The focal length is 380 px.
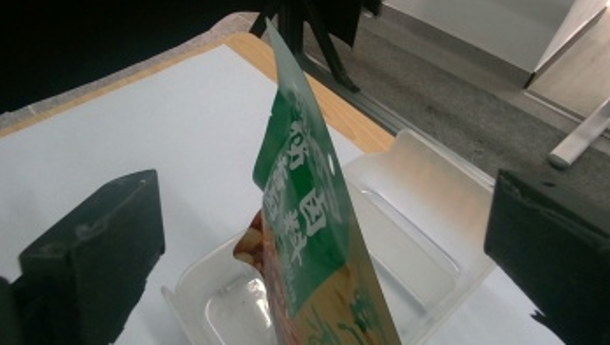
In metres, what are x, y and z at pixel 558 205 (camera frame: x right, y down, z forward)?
(0.049, 0.006, 0.075)

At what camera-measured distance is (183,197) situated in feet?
1.267

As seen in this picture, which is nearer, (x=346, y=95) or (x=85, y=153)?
(x=85, y=153)

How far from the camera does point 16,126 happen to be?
0.441 metres

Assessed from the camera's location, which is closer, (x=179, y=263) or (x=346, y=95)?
(x=179, y=263)

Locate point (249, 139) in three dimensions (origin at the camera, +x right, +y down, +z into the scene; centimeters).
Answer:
(-6.5, -3.9, 44.2)

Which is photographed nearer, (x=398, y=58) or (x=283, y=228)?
(x=283, y=228)

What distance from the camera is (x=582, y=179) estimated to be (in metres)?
1.300

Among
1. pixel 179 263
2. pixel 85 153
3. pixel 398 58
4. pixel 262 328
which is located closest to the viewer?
pixel 262 328

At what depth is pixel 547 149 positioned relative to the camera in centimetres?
139.1

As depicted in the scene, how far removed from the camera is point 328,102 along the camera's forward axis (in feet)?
1.737

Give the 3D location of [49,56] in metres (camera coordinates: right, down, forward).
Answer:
(-0.782, -0.355, 1.128)

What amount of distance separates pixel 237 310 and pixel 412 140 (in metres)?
0.209

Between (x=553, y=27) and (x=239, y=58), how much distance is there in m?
1.391

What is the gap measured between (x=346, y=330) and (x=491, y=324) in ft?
0.741

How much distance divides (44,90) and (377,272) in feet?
4.212

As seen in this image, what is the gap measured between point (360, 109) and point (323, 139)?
1359mm

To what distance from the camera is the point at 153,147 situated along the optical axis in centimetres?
42.5

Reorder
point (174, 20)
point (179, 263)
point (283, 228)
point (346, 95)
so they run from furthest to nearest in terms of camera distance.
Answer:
point (346, 95) > point (174, 20) > point (179, 263) > point (283, 228)

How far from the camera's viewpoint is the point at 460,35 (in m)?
1.694

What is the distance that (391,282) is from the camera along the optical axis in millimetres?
340

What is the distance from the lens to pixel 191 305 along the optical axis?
30.6cm
